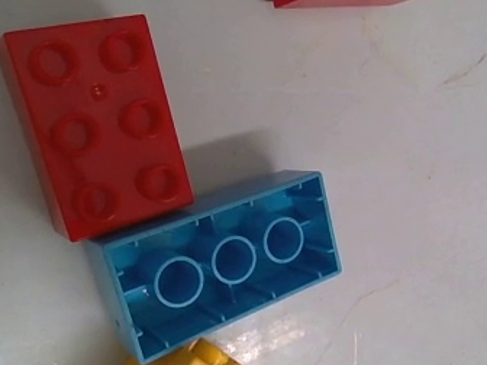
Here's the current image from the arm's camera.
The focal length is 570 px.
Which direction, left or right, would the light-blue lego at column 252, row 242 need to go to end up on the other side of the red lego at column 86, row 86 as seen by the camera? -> Left
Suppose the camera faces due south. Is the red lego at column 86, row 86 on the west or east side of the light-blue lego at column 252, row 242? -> East
